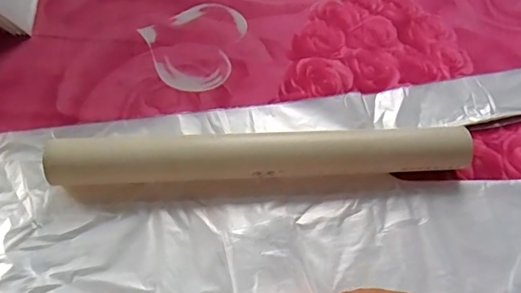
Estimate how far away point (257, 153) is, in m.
0.354
